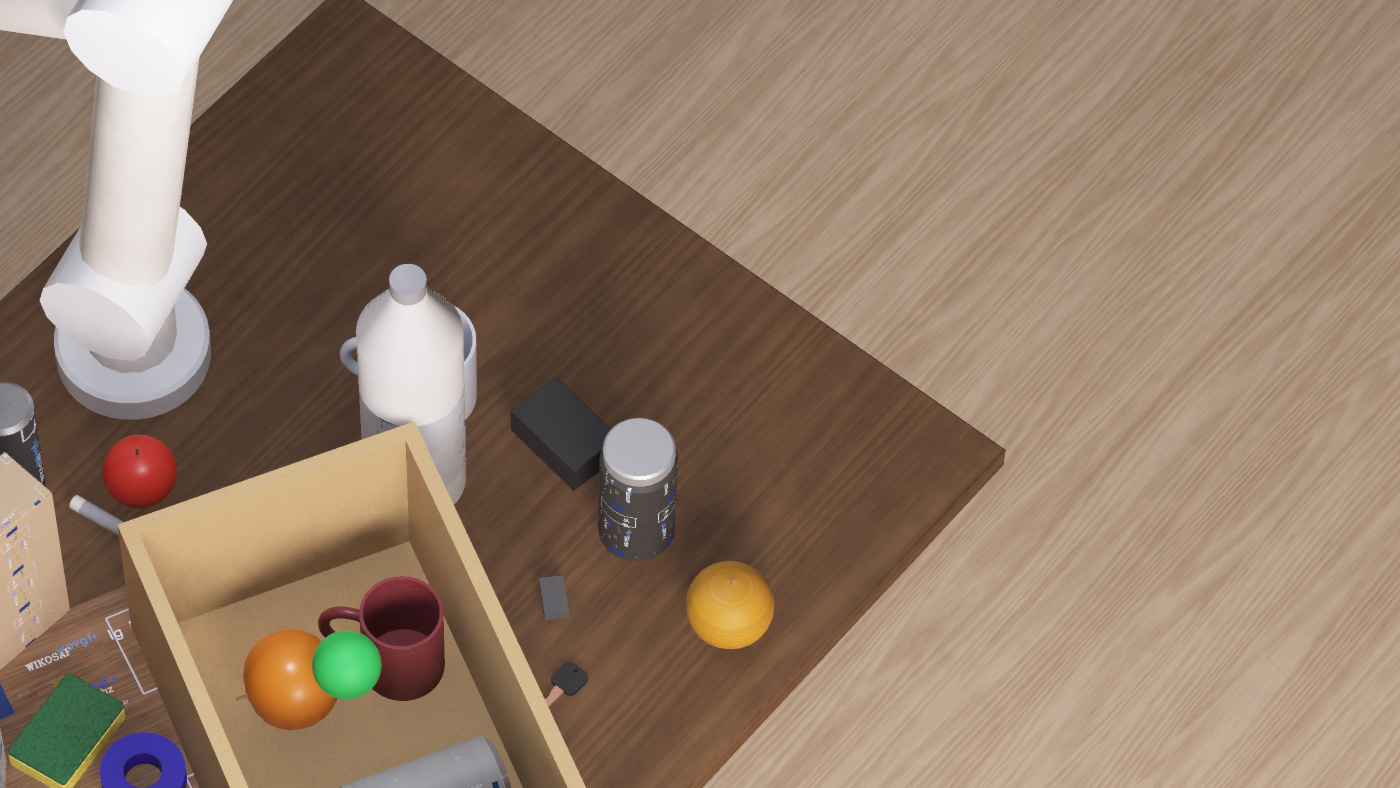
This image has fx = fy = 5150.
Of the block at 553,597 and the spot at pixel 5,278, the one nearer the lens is the block at 553,597.
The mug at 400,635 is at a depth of 4.3 m.
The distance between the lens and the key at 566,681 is 4.3 m.
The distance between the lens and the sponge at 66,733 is 4.3 m.
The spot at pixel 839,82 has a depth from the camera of 5.6 m.
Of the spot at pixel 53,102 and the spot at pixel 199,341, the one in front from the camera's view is the spot at pixel 199,341.
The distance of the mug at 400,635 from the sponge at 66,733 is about 0.3 m.
